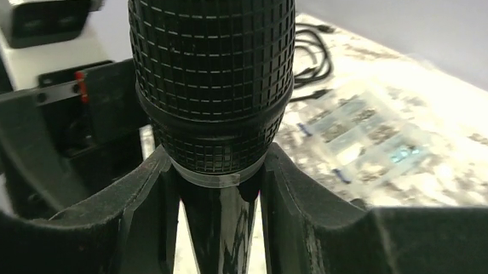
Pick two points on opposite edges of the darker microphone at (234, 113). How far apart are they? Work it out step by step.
Real span ≈ 3.5 cm
Endpoints: (147, 113), (283, 113)
Span in the image = 283 - 147 = 136 px
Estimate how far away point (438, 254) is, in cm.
3.0
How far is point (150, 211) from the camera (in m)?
0.089
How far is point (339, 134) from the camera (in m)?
0.622
